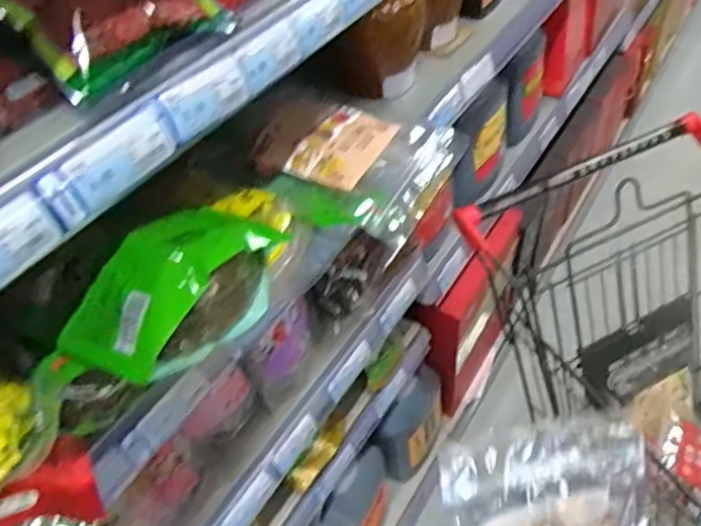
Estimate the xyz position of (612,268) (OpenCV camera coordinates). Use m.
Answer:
(0.417, 0.009, 0.924)

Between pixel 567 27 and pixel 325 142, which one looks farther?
pixel 567 27

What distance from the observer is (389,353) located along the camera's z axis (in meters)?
1.05

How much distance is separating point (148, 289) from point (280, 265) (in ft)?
0.49

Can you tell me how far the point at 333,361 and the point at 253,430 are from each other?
0.14 metres

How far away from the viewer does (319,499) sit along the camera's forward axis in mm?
967

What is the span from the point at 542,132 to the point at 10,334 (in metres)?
1.24

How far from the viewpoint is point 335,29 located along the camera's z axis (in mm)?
562

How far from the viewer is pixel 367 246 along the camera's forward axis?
87.9 centimetres

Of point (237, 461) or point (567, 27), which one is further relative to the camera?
point (567, 27)

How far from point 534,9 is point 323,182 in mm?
687

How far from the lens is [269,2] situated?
1.689 feet

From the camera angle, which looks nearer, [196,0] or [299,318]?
[196,0]

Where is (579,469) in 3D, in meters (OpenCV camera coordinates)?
(0.160, 0.144, 0.412)

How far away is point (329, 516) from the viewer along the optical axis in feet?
3.73

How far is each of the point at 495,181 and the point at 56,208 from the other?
1.02m

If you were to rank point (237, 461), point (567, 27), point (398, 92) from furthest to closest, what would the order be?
1. point (567, 27)
2. point (398, 92)
3. point (237, 461)

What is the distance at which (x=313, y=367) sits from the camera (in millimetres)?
859

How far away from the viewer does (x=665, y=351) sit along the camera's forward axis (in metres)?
1.00

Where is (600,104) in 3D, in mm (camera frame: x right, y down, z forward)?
(761, -482, 1765)

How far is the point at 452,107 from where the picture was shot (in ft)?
2.84

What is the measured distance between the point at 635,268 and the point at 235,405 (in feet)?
2.12

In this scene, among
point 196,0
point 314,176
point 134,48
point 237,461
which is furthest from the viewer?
point 237,461
